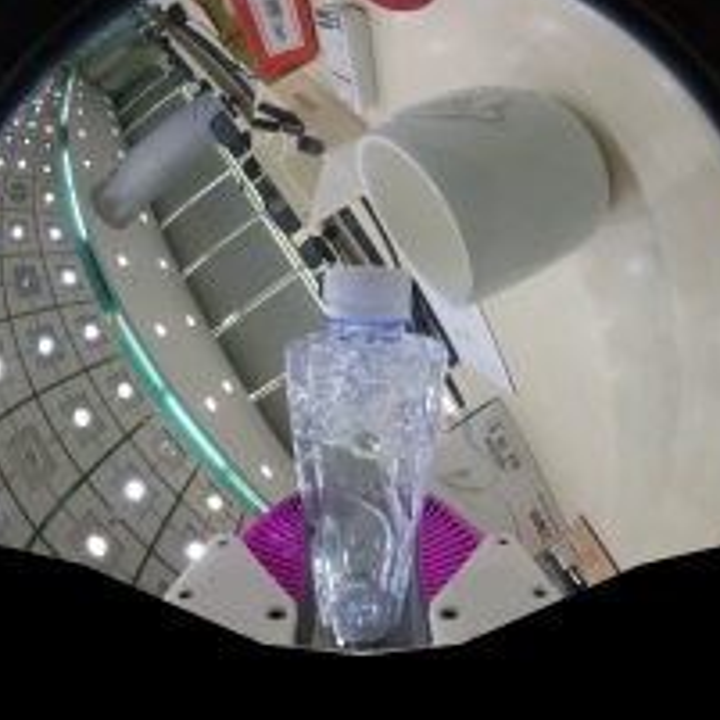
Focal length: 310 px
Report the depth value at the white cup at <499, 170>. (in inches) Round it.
Around 3 in

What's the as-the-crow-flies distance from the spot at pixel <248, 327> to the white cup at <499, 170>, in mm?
Around 5548 mm

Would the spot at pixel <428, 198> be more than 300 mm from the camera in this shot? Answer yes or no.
No

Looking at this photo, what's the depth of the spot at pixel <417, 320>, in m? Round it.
Around 0.60 m

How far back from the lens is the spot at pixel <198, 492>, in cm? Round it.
Around 263 cm

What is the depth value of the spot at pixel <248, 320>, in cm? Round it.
Around 522 cm

